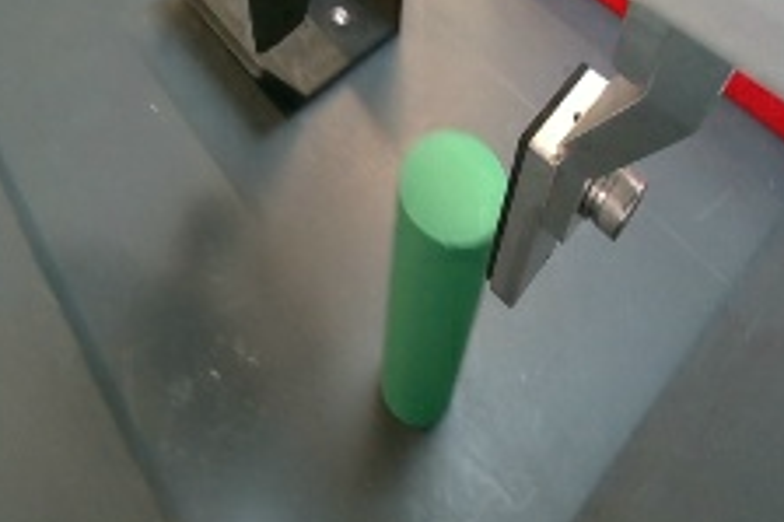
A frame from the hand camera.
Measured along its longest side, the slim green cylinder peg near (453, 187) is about 10.3 cm.
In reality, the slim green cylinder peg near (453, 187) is 2.6 cm wide.
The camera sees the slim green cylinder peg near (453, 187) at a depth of 15.8 cm.
